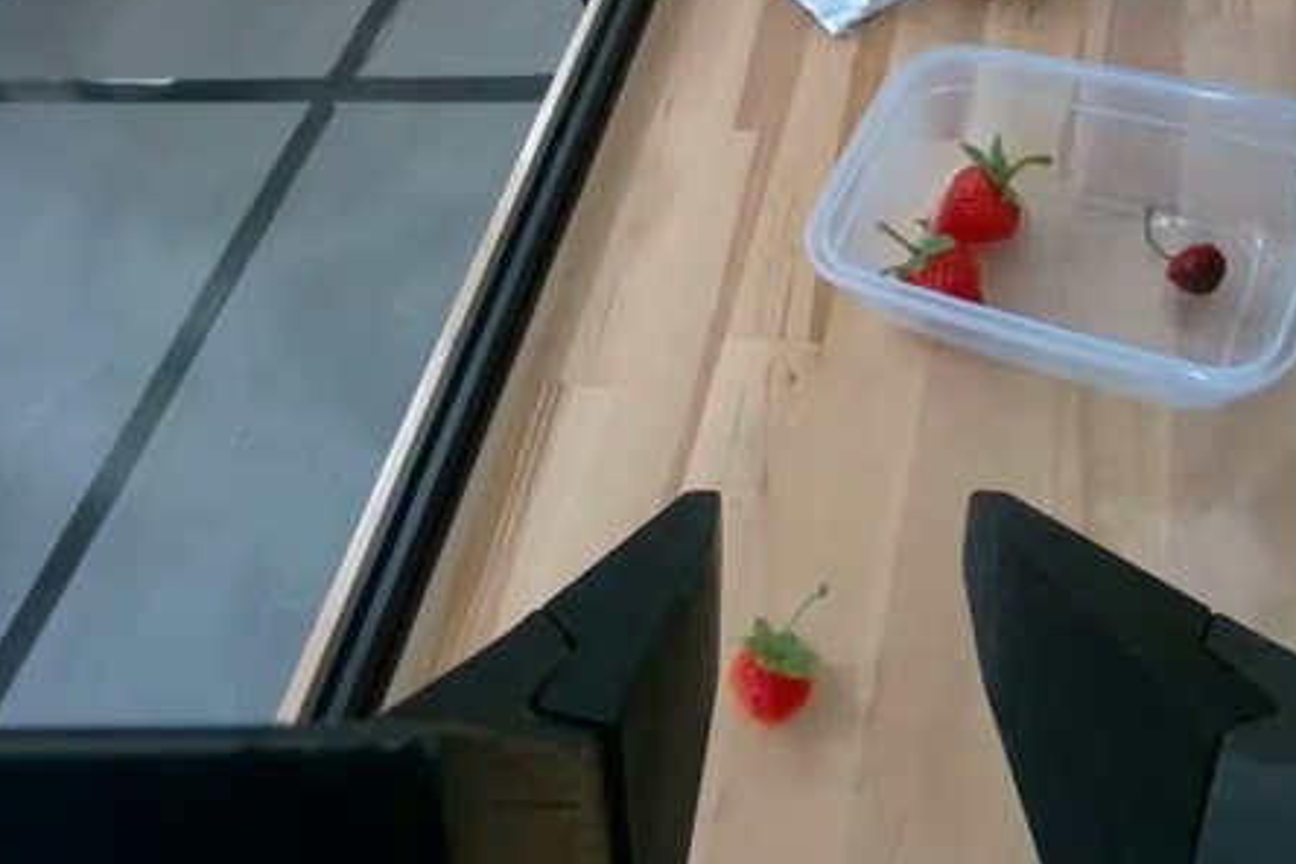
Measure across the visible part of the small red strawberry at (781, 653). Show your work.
Actual size ~ 2.4 cm
Endpoints: (745, 648), (815, 658)
Apparent size = sqrt((815 - 745)**2 + (658 - 648)**2) = 71 px
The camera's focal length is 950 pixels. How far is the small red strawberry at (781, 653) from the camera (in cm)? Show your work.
Distance = focal length * actual size / apparent size = 950 * 2.4 / 71 = 32.1 cm
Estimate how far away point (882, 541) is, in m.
0.342
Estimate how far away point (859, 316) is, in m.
0.391
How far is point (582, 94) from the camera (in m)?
0.487
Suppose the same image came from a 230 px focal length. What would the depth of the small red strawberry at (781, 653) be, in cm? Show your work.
Distance = focal length * actual size / apparent size = 230 * 2.4 / 71 = 7.8 cm
